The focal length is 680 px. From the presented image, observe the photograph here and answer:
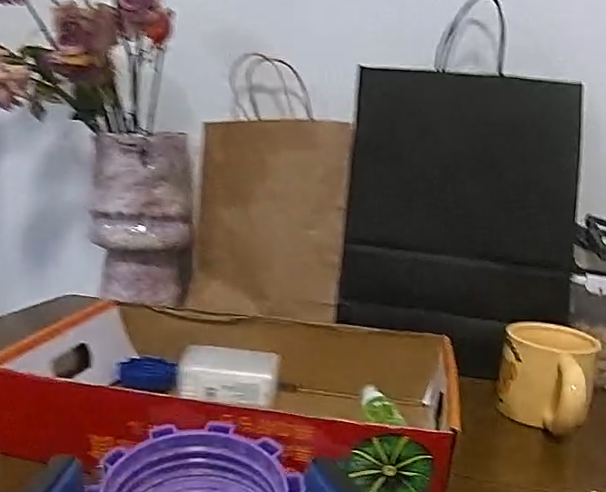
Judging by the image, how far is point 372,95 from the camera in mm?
736

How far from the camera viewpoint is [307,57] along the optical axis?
85.6 cm

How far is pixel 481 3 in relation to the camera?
0.78 m

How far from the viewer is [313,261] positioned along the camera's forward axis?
2.625 ft

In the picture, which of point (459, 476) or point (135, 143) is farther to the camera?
point (135, 143)

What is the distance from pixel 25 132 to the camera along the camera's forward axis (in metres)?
1.00

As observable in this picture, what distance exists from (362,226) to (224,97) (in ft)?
0.94

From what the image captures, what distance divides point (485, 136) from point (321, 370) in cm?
30.2

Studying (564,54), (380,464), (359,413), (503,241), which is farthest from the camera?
(564,54)

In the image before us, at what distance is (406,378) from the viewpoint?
0.62 meters

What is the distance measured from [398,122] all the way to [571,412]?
35.8cm

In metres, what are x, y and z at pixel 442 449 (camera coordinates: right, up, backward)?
(0.086, -0.120, -0.391)

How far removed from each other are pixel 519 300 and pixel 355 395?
21.6 cm

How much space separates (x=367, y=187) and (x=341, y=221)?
6.4 cm

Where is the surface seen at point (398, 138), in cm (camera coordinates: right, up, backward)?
(10.6, 11.8, -73.0)

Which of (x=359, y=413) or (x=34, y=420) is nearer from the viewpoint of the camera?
(x=34, y=420)

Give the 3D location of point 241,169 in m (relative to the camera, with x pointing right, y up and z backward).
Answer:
(-0.077, 0.097, -0.849)

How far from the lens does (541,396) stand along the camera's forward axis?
0.58 m

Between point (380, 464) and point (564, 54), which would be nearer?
point (380, 464)

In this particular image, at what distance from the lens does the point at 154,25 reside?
68.1 cm

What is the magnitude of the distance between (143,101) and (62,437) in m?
0.60

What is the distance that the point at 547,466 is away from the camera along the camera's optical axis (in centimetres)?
50.3

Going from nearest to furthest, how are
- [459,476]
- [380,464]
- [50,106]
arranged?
[380,464]
[459,476]
[50,106]
